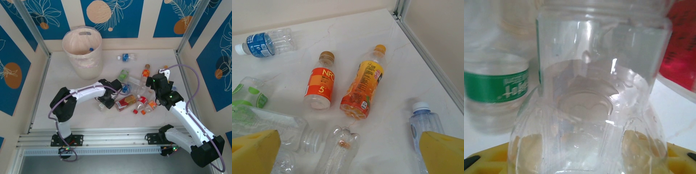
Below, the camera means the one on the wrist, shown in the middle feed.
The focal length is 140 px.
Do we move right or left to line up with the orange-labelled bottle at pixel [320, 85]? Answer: Pretty sure it's left.
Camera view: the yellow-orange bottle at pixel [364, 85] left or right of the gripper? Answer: Right for the yellow-orange bottle at pixel [364, 85].
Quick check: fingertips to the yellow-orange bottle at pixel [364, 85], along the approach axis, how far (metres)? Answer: The yellow-orange bottle at pixel [364, 85] is 0.201 m ahead.
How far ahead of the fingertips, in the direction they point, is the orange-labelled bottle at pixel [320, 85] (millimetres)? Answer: It's 201 mm.
